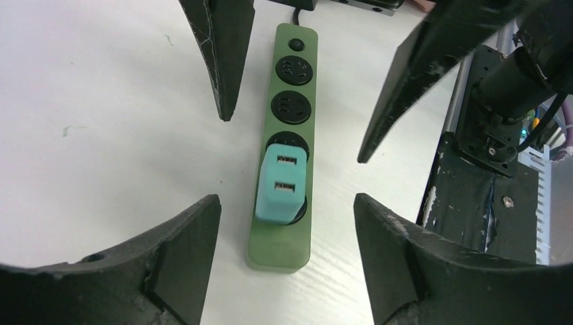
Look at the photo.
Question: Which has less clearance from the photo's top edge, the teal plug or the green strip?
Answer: The green strip

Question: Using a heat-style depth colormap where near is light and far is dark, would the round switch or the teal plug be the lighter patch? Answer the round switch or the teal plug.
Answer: The teal plug

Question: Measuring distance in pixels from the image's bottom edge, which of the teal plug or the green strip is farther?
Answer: The green strip

